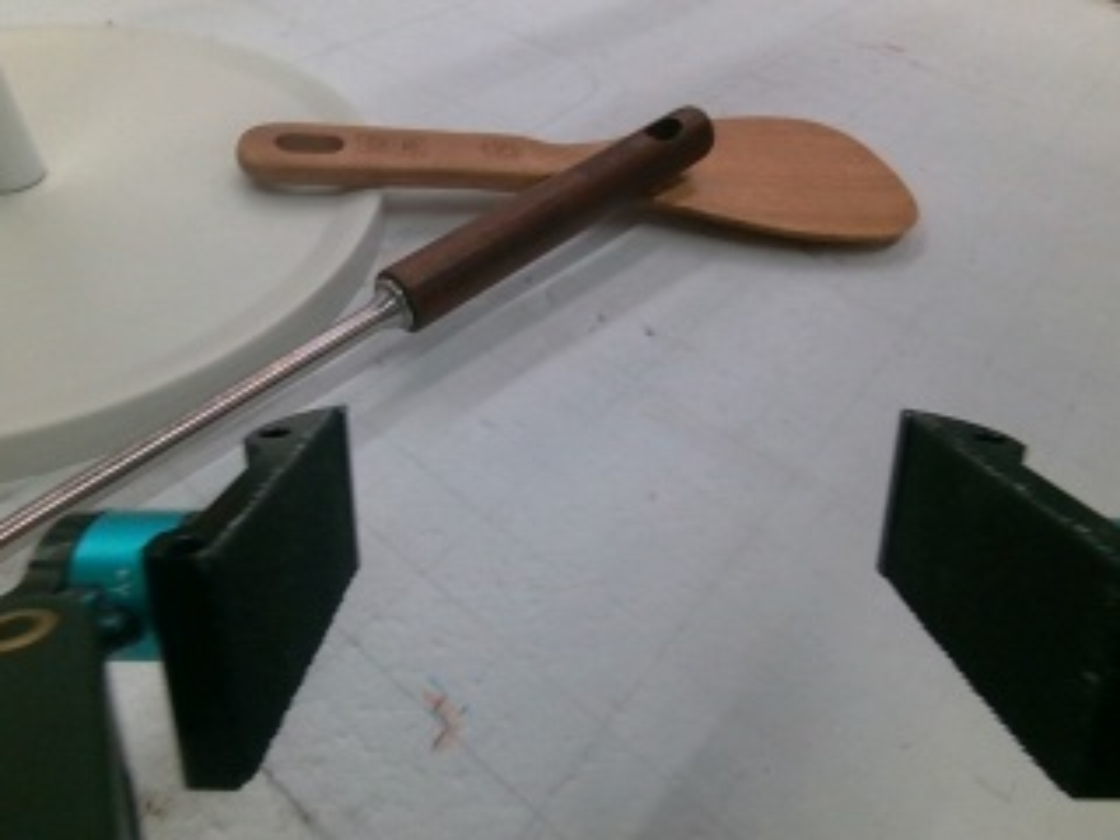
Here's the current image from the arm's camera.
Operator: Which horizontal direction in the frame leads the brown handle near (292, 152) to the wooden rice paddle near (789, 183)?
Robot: right
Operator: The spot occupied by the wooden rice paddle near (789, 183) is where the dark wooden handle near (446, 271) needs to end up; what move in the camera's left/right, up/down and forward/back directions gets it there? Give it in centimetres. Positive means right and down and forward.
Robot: [10.8, -4.4, 7.3]
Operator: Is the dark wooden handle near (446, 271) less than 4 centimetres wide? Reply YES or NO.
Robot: YES
